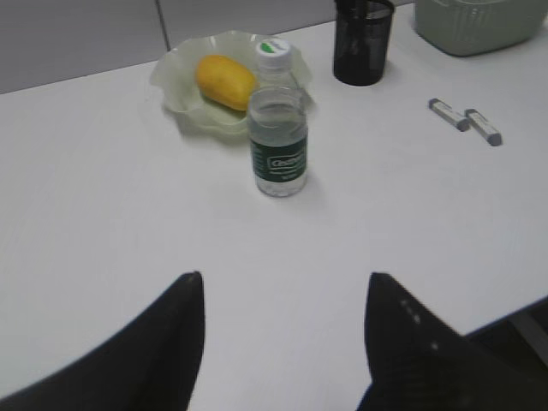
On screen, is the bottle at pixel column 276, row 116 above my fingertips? yes
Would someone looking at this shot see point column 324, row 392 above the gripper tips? no
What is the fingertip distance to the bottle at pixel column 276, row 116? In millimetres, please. 296mm
